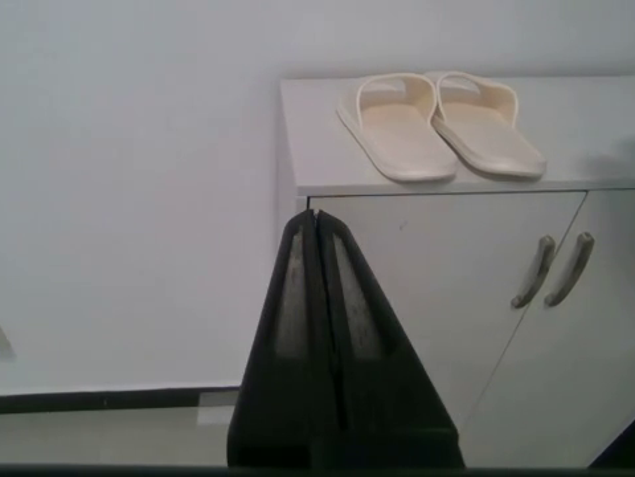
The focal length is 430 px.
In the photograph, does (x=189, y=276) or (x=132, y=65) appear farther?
(x=189, y=276)

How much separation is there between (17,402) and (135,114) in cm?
62.9

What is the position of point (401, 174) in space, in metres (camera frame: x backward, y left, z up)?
(-0.312, -0.059, 0.045)

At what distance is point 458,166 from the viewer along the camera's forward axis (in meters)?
0.341

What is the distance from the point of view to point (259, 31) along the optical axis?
18.68 inches

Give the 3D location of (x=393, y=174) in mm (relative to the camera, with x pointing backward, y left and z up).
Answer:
(-314, -54, 46)

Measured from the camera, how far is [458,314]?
419mm

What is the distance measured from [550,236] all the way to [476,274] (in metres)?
0.067

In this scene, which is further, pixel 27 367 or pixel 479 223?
pixel 27 367

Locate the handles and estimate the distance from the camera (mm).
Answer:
[573, 272], 392 mm

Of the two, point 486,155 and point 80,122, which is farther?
point 80,122

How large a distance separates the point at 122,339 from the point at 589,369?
26.58 inches

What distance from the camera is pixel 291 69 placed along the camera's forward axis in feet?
1.656

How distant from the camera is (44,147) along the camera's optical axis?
0.502 metres

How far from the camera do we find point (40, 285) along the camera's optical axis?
0.618 metres

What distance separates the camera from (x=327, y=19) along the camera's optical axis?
48.1cm

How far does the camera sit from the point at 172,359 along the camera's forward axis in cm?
75.8

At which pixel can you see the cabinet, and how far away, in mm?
(441, 290), 396 mm

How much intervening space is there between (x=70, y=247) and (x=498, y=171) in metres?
0.556
